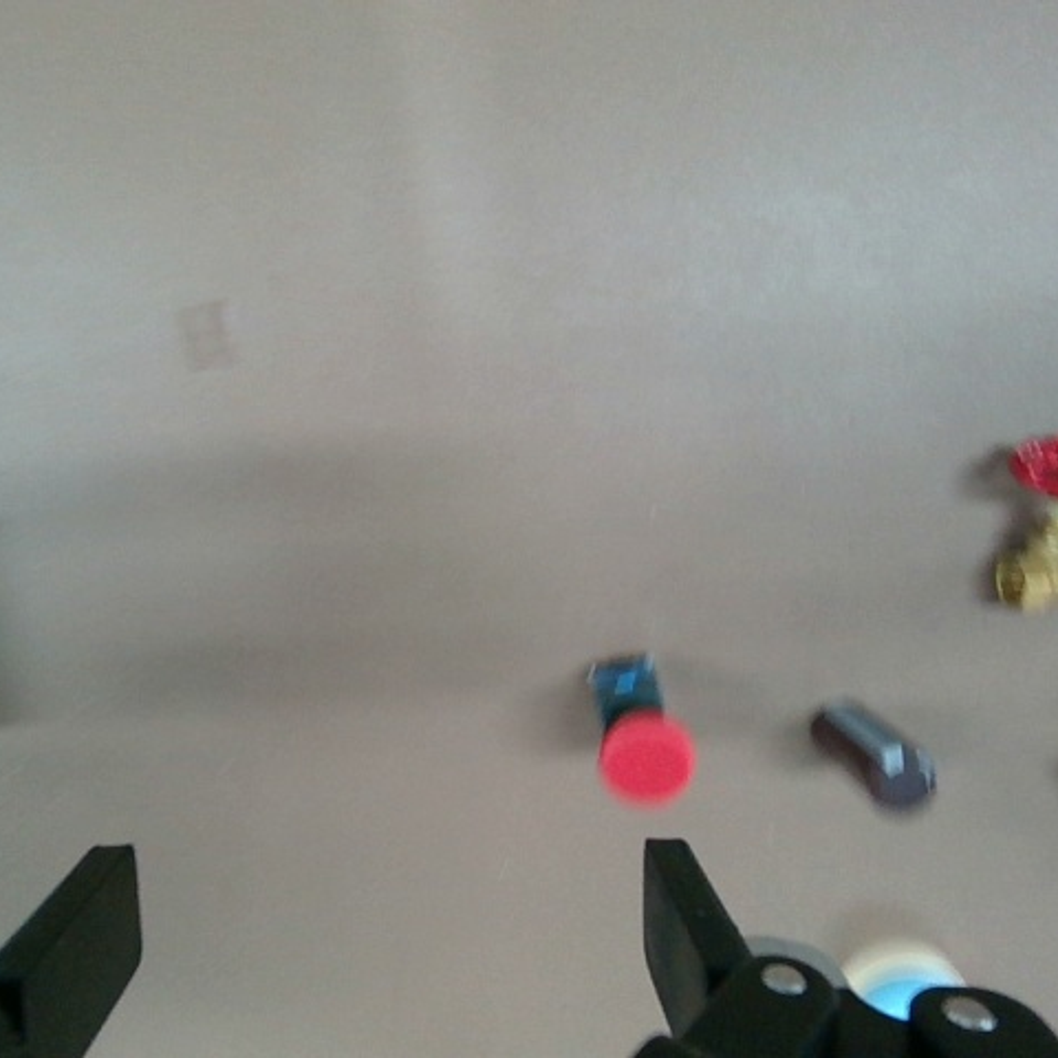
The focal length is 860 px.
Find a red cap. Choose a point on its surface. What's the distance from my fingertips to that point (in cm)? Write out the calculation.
Where the fingertips would meet: pixel (396, 861), depth ≈ 16.4 cm
Red cap: pixel (646, 750), depth ≈ 34.2 cm
Ahead = object depth - fingertip depth = 34.2 - 16.4 = 17.8 cm
Right of the fingertips ≈ 8.9 cm
Down from the fingertips ≈ 2.3 cm
Distance = √(ahead² + right² + down²) = √(17.8² + 8.9² + 2.3²) = 20.0 cm
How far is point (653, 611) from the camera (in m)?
0.406
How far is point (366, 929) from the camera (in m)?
0.453
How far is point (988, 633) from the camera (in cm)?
39.8
